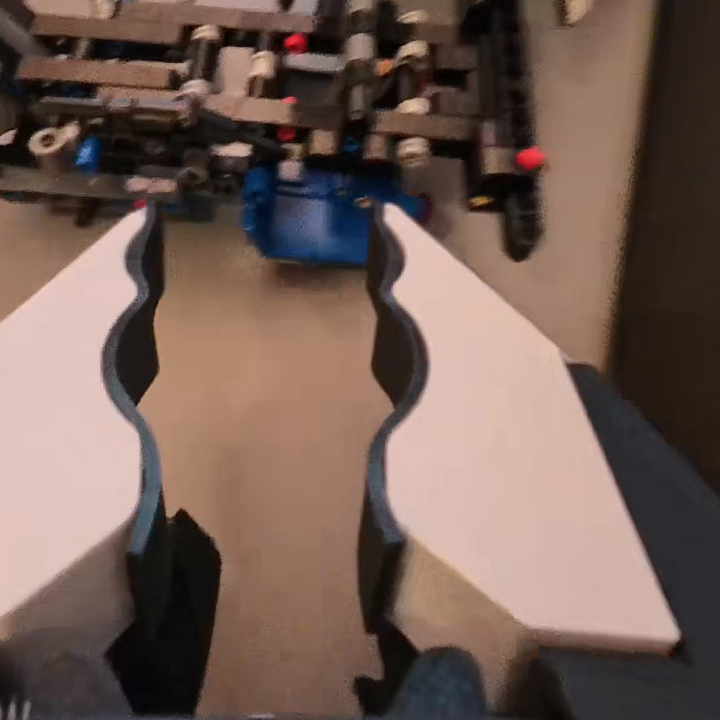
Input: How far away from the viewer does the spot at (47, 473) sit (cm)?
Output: around 7.5 cm
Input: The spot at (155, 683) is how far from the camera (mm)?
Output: around 162 mm
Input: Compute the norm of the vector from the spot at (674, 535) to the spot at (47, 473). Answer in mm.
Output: around 65 mm
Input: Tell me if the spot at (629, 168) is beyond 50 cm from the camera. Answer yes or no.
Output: no
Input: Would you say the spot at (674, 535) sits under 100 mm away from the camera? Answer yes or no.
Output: yes
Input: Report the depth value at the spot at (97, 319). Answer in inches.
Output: around 3.8 in
